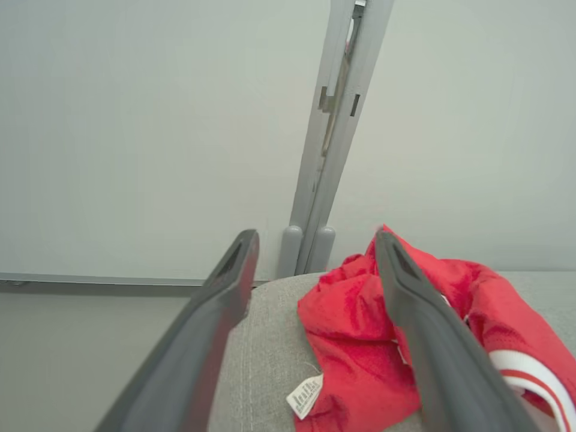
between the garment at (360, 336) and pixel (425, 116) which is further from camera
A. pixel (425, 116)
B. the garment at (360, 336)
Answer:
A
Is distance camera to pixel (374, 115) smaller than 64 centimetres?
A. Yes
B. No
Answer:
A
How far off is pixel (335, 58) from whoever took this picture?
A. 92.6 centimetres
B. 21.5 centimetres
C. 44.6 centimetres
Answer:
C
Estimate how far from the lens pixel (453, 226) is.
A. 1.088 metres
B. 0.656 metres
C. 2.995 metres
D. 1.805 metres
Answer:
B
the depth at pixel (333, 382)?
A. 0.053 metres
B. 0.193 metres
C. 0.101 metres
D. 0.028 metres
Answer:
B
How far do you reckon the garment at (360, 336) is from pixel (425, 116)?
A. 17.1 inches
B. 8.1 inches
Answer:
A
